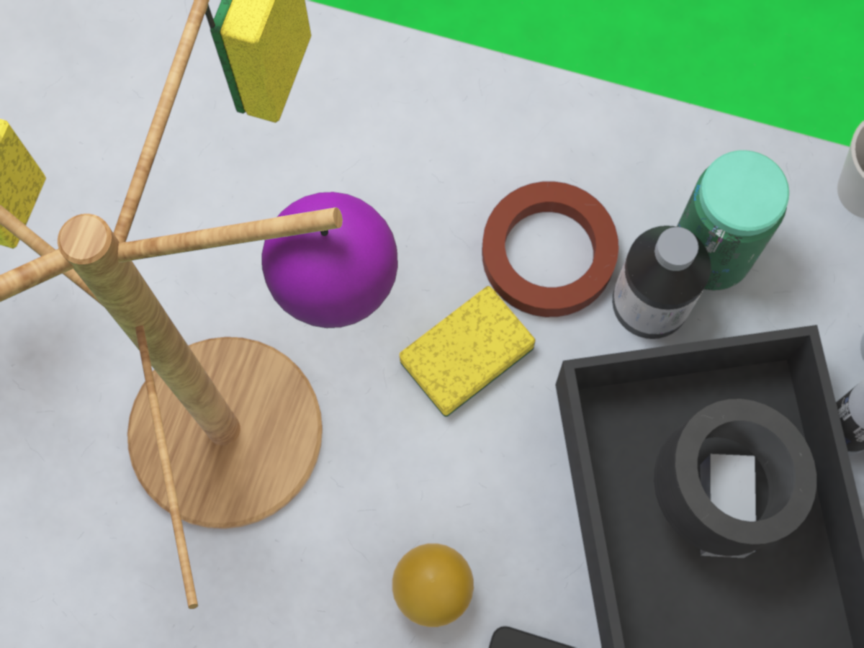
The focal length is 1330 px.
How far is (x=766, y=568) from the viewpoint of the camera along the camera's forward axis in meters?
1.045

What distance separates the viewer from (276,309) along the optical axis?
111.6cm

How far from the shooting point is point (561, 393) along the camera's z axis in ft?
3.478

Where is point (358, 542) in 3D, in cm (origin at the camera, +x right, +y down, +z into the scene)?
(-5.8, 17.4, 105.8)

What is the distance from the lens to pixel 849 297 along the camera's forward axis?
43.87 inches

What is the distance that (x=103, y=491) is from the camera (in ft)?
3.517

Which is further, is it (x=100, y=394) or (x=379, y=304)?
(x=100, y=394)

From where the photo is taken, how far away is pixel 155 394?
724 millimetres

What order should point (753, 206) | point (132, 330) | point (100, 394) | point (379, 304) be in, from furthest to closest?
point (100, 394) > point (753, 206) > point (132, 330) > point (379, 304)

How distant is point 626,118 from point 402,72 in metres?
0.202

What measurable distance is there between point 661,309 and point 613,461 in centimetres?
13.2

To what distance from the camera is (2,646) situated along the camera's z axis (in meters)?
1.037

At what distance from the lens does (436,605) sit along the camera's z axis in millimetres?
986

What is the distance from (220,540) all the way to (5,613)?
0.177m

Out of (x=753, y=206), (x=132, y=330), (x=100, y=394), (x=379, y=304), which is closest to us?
(x=379, y=304)

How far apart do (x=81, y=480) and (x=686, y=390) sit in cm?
49.9

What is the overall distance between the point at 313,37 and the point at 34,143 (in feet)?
0.865

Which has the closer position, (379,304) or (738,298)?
(379,304)

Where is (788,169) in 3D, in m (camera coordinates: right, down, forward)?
(0.309, -0.134, 1.149)

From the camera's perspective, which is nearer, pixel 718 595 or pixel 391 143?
pixel 718 595

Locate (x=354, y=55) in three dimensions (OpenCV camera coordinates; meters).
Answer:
(-0.069, -0.240, 1.185)

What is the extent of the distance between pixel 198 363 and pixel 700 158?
0.500 m

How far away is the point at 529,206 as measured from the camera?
1116 millimetres
